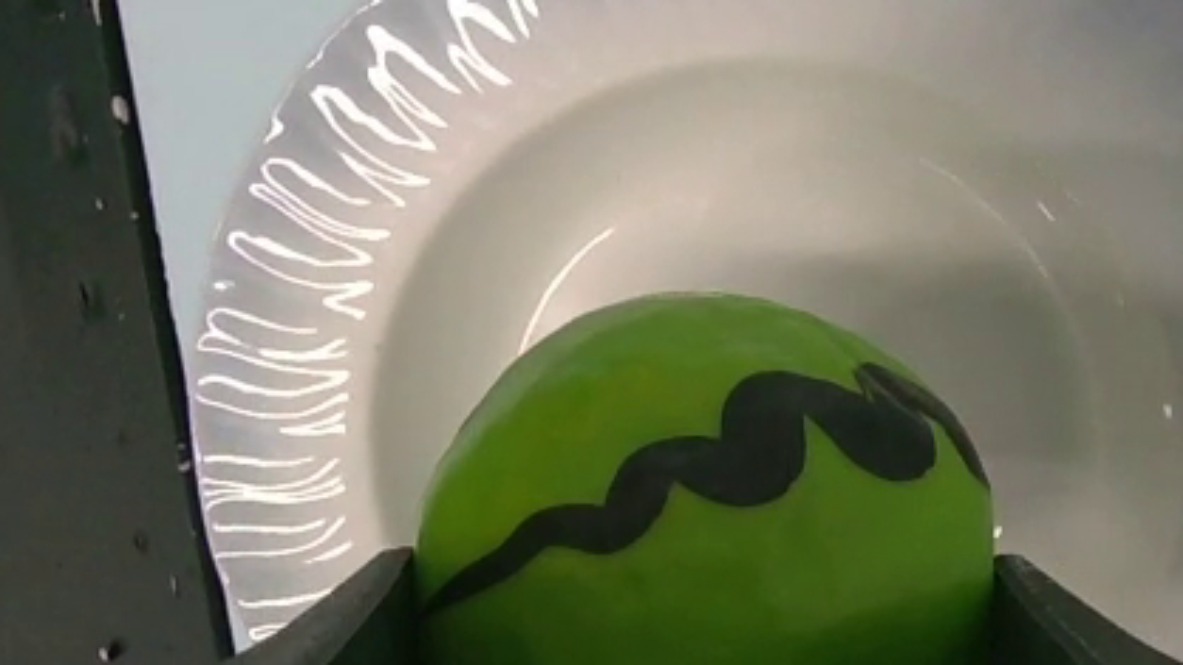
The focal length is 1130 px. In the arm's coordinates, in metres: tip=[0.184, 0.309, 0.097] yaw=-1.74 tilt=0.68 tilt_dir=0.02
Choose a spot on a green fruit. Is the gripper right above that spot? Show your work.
Green fruit: at (703, 547)
Going straight down, the gripper lands at: (697, 563)
Gap right in the image ≈ 0.005 m
Gap up in the image ≈ 0.011 m
Image right, in the arm's axes = (cos(yaw), sin(yaw)) = (cos(-1.74), sin(-1.74)) = (-0.168, -0.986)
Image up, in the arm's axes = (-sin(yaw), cos(yaw)) = (0.986, -0.168)
Move = gap right * image right + gap up * image up = 0.005 * (-0.168, -0.986) + 0.011 * (0.986, -0.168) = (0.010, -0.007) m
Target = tip + move = (0.184, 0.309) + (0.010, -0.007) = (0.194, 0.302) m
Distance to move = sqrt(0.010^2 + (-0.007)^2) = 0.012 m
Lined up (within 0.02 m)? 0.012 < 0.02, so yes
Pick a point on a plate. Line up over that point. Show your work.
Plate: at (861, 80)
Going straight down, the gripper lands at: (697, 563)
Gap right in the image ≈ 0.019 m
Gap up in the image ≈ 0.065 m
Image right, in the arm's axes = (cos(yaw), sin(yaw)) = (cos(-1.74), sin(-1.74)) = (-0.168, -0.986)
Image up, in the arm's axes = (-sin(yaw), cos(yaw)) = (0.986, -0.168)
Move = gap right * image right + gap up * image up = 0.019 * (-0.168, -0.986) + 0.065 * (0.986, -0.168) = (0.061, -0.030) m
Target = tip + move = (0.184, 0.309) + (0.061, -0.030) = (0.245, 0.279) m
Distance to move = sqrt(0.061^2 + (-0.030)^2) = 0.068 m
Lined up already (within 0.02 m)? 0.068 >= 0.02, so no
